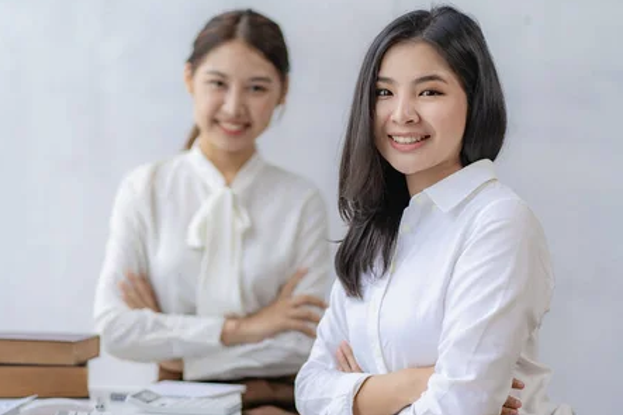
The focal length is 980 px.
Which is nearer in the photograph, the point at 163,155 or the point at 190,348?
the point at 190,348

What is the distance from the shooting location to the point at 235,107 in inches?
110

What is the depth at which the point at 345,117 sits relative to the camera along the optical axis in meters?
3.50

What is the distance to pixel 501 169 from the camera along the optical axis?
3562mm

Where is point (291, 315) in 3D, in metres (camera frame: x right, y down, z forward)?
(-0.05, 0.29, 2.60)

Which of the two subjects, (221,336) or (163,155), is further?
(163,155)

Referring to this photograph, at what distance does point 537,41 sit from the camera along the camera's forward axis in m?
3.52

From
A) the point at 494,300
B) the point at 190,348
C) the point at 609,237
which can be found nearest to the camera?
the point at 494,300

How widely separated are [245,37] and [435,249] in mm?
1283

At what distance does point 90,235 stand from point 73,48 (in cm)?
73

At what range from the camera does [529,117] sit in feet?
11.5

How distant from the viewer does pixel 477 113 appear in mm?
1779

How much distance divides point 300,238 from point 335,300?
2.66ft

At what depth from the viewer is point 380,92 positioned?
1.85 m

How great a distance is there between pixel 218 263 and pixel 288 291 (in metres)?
0.22

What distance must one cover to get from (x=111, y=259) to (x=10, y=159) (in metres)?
1.28

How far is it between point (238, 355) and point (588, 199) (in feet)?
4.97

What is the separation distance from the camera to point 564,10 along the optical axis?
138 inches

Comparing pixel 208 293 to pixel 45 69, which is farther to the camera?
pixel 45 69

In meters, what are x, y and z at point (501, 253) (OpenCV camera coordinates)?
(0.31, 0.08, 1.62)

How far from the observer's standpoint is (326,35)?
3.73 meters

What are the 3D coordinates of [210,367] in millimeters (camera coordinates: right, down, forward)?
(-270, 428, 2608)

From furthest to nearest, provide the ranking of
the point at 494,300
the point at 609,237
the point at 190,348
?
the point at 609,237 > the point at 190,348 > the point at 494,300
